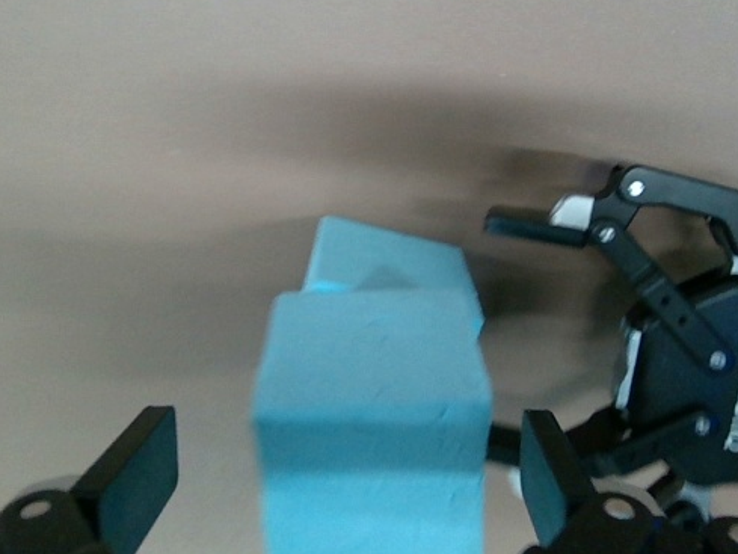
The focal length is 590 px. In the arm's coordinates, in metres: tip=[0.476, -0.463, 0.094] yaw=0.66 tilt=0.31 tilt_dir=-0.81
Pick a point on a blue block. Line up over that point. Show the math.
Blue block: pixel (372, 406)
Spot straight below the gripper: (351, 422)
Offset right in the image ≈ 0.006 m
Offset up in the image ≈ 0.016 m
Image right, in the arm's axes = (cos(yaw), sin(yaw)) = (cos(0.66), sin(0.66)) = (0.790, 0.613)
Image up, in the arm's axes = (-sin(yaw), cos(yaw)) = (-0.613, 0.790)
Move = offset right * image right + offset up * image up = 0.006 * (0.790, 0.613) + 0.016 * (-0.613, 0.790) = (-0.005, 0.016) m
Goal = tip + move = (0.476, -0.463) + (-0.005, 0.016) = (0.471, -0.447) m
Length of the move = sqrt((-0.005)^2 + 0.016^2) = 0.017 m
Lined up to begin with (within 0.02 m)? 0.017 < 0.02, so yes
